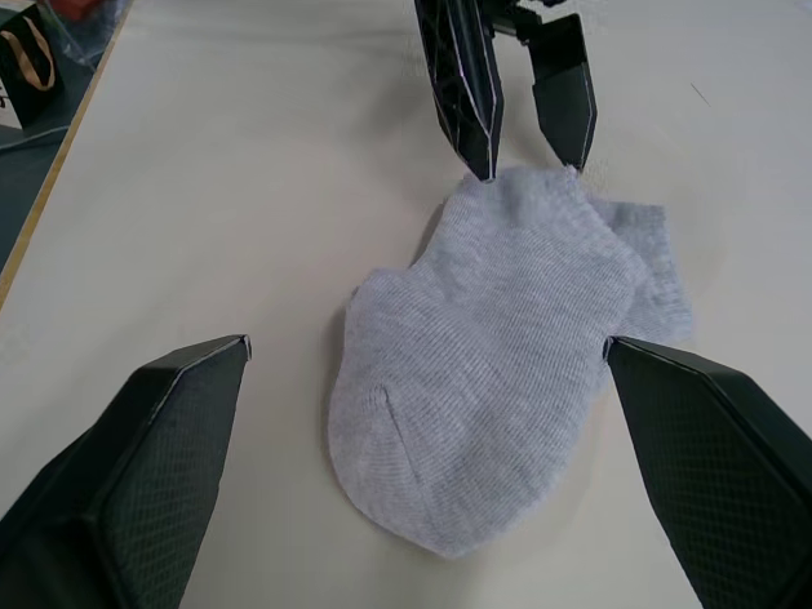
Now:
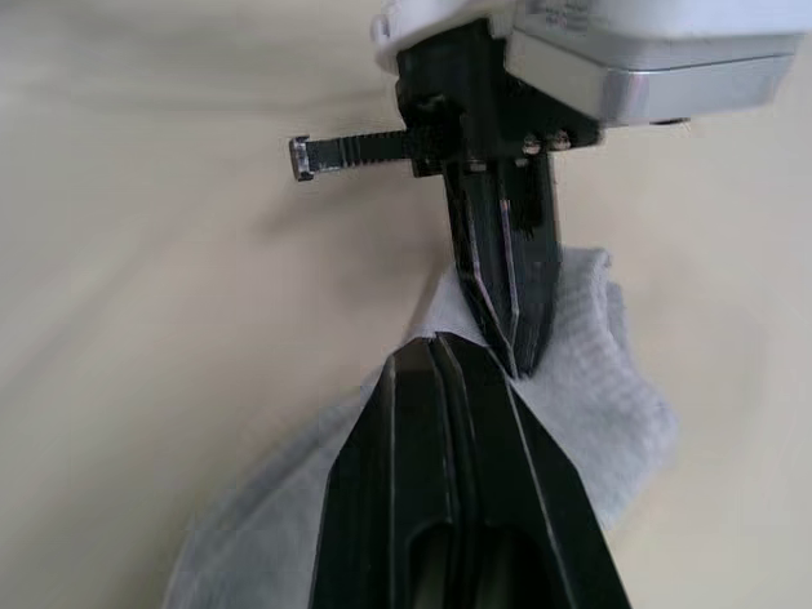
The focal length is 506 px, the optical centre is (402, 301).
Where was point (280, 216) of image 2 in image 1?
[388, 135]
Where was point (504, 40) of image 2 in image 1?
out of view
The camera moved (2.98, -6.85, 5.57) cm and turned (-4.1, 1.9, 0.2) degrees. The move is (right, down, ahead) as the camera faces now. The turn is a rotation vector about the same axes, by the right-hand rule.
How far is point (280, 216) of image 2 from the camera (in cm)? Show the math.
Match in image 1: (388, 135)
Lens distortion: small
With the camera's turn undone = (388, 135) rotated by (4.1, -1.9, -0.2) degrees = (370, 94)
Parallax in y = 94 − 216 = -122 px
Pixels from centre = 94 − 301 = -207 px
Depth = (focal length × move down − pixels from centre × move ahead) / parallax = (506 × (-6.85) − (-207) × 5.57) / (-122) = (-3466.1 − (-1152.99)) / (-122) = -2313.11 / (-122) = 19.0 cm
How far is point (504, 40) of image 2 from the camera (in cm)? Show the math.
Match in image 1: out of view, so can't triangulate
Depth ≈ 12.3 cm
